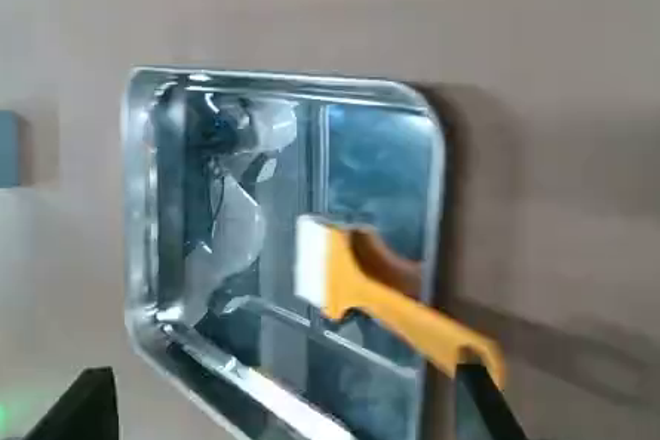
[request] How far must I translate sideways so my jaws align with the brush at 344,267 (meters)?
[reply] 0.02 meters right
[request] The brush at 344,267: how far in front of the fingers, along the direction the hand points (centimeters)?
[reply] 11 centimeters
